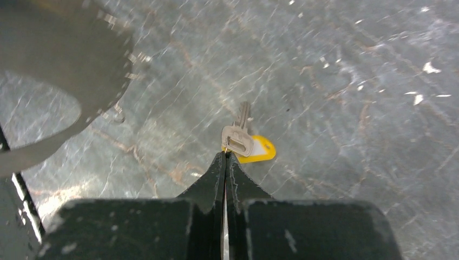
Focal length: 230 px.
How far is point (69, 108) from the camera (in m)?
0.216
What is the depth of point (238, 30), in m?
0.197
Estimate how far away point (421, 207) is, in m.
0.171
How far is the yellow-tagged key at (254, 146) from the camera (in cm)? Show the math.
True size ≈ 2.0 cm
Edge pixels: (253, 135), (257, 161)
Apparent size = √((257 - 253)² + (161 - 135)²) = 26 px
Depth = focal length × true size / apparent size = 230 × 2.0 / 26 = 17.7 cm
